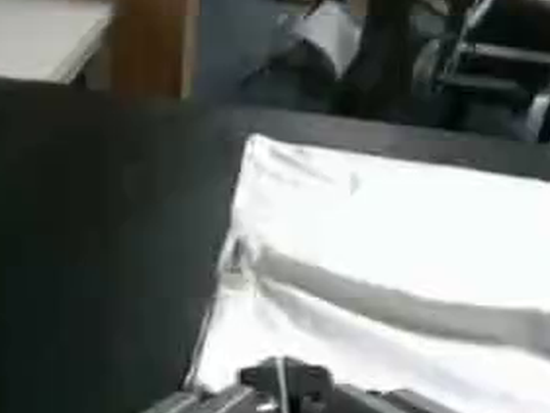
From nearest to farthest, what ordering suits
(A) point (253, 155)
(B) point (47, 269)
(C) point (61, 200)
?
1. (B) point (47, 269)
2. (C) point (61, 200)
3. (A) point (253, 155)

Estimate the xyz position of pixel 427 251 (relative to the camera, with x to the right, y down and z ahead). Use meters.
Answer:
(0.103, 0.031, 0.441)

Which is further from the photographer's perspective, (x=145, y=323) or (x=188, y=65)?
(x=188, y=65)

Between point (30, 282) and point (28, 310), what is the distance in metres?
0.026

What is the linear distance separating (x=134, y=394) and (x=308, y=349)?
3.49 inches

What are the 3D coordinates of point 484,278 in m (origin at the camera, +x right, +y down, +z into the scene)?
(0.131, 0.046, 0.410)

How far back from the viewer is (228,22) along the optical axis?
490.5cm

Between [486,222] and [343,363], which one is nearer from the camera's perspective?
[343,363]

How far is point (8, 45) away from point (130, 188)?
42.9cm

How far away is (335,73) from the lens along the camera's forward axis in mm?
3501

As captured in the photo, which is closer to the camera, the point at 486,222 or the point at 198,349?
the point at 198,349

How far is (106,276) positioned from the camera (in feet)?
1.218

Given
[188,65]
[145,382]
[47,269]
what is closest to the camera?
[145,382]

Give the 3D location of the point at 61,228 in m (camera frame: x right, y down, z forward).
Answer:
(-0.138, 0.014, 0.412)

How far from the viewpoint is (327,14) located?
3.585 m

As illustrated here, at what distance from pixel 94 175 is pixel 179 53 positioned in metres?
0.664

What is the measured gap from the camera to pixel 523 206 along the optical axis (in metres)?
0.525

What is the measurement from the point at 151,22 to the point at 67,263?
0.855 m

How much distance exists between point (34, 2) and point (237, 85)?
2.607 meters

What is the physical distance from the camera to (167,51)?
44.39 inches

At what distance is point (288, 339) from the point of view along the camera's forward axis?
13.01 inches

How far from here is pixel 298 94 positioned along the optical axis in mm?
3596

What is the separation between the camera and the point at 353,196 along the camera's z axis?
50.4 cm
